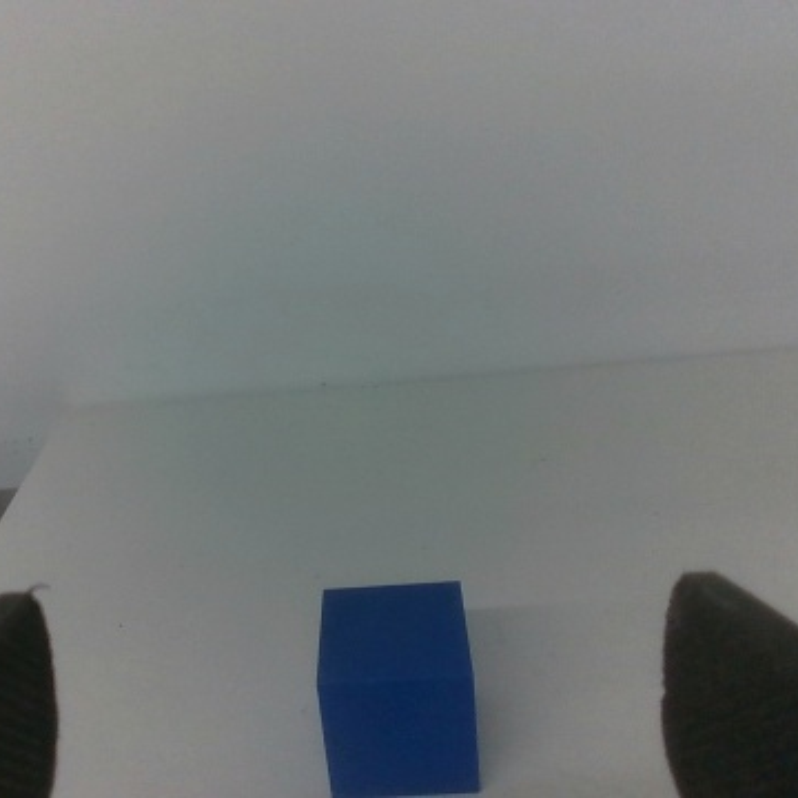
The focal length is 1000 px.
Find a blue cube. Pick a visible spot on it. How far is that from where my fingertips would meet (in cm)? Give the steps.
Where the fingertips would meet: pixel (358, 661), depth ≈ 11.9 cm
Blue cube: pixel (395, 686), depth ≈ 31.0 cm
Ahead = object depth - fingertip depth = 31.0 - 11.9 = 19.1 cm
Right of the fingertips ≈ 1.8 cm
Down from the fingertips ≈ 5.7 cm
Straight-line distance = sqrt(ahead^2 + right^2 + down^2) = sqrt(19.1^2 + 1.8^2 + 5.7^2) = 20.0 cm
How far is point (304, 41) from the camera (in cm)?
54.3
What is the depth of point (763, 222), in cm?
58.2
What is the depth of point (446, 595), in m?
0.341
